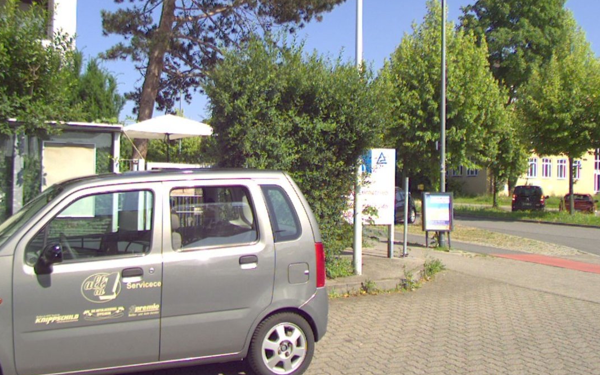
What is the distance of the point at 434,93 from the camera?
69.7 feet

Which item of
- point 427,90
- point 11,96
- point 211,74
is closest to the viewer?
point 11,96

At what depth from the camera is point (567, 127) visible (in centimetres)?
2545

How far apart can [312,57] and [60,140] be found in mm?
3497

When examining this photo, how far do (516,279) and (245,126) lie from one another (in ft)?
16.4

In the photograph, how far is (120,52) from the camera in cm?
1269

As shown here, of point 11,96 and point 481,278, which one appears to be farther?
point 481,278

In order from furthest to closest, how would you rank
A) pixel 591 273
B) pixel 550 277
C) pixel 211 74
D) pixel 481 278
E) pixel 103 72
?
pixel 591 273 → pixel 550 277 → pixel 481 278 → pixel 103 72 → pixel 211 74

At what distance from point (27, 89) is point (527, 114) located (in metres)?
23.6

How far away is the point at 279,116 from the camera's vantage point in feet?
23.8

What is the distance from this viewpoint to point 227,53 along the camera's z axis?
23.5 ft

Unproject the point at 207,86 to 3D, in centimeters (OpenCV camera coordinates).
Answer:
(-122, -128, 722)

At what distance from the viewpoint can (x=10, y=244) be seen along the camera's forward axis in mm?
3483

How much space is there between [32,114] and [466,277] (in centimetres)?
678

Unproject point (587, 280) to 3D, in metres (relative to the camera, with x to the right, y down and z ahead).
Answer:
(4.56, 1.44, 9.73)

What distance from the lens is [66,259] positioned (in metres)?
4.98

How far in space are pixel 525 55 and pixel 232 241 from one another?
5165cm

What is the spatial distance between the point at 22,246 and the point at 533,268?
9.80 m

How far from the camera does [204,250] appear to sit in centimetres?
541

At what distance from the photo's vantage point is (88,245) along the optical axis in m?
5.00

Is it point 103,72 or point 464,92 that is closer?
point 103,72

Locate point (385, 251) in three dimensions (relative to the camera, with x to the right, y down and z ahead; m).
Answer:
(1.57, 1.18, 10.98)

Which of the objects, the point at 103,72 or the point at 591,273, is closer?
the point at 103,72
